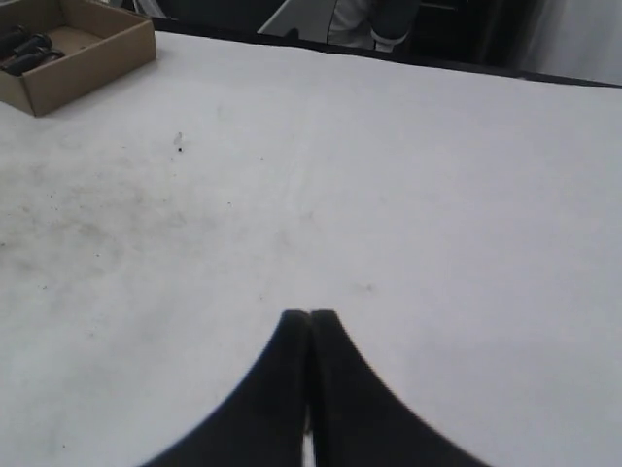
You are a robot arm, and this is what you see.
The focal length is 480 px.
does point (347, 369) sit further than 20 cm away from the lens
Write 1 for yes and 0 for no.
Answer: 0
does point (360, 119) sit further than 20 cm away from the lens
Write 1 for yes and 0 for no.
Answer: 1
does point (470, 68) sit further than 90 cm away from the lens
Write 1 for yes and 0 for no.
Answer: 0
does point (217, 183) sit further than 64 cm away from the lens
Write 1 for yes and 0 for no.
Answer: 0
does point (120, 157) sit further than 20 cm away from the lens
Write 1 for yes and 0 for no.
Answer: 1
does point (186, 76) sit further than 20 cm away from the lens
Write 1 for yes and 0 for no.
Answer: 1
